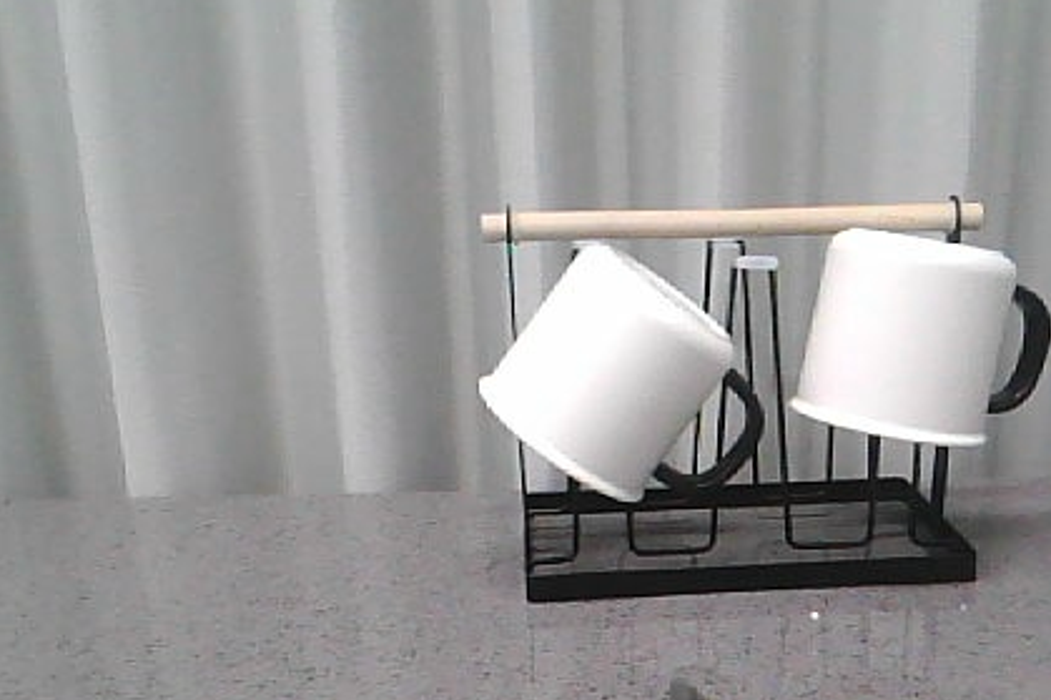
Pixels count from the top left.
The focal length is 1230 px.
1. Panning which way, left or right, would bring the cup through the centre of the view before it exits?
right
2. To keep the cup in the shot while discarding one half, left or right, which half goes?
left
